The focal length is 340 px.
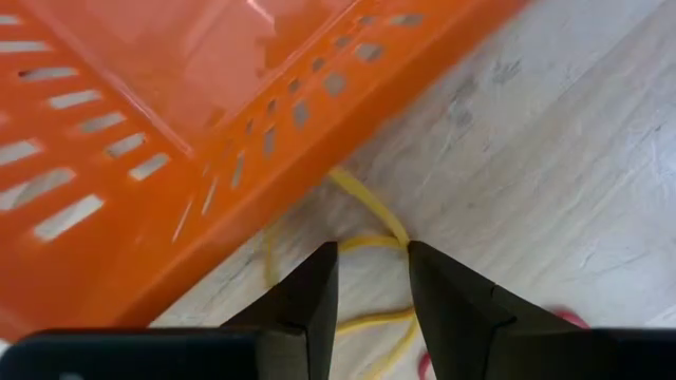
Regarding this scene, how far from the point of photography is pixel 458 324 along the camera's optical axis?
0.233 feet

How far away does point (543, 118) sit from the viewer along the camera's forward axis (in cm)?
9.4

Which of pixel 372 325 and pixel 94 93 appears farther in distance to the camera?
pixel 372 325

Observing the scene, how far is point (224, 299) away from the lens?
0.110 m

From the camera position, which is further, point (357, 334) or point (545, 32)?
point (357, 334)

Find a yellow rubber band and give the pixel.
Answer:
[359, 192]

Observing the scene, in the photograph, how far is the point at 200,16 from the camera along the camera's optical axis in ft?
0.288

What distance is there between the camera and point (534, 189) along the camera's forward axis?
0.330ft

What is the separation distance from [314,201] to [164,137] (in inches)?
1.84

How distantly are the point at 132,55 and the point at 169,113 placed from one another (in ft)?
0.056

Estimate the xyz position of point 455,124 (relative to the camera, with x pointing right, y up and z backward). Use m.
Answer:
(0.032, 0.019, -0.094)

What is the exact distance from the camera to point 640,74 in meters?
0.091

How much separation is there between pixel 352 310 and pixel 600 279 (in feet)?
0.271

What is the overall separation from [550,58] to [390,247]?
0.224 feet

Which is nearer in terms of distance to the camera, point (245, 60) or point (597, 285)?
point (245, 60)

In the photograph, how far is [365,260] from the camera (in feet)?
0.352

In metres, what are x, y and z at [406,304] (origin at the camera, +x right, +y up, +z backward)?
(0.022, -0.037, -0.114)

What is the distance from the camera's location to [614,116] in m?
0.095
